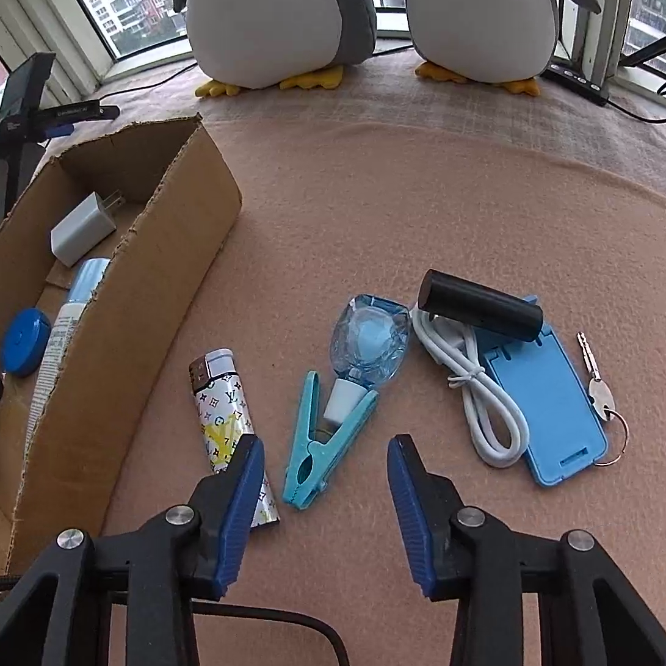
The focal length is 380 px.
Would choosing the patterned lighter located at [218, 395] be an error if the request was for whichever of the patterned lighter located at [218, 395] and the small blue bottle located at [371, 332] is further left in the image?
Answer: no
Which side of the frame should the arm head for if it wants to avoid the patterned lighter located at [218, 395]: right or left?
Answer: right
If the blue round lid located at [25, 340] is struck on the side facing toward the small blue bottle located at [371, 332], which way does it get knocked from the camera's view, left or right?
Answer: left
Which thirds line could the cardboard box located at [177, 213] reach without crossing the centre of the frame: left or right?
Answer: left
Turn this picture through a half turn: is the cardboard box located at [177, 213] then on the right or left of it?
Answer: right
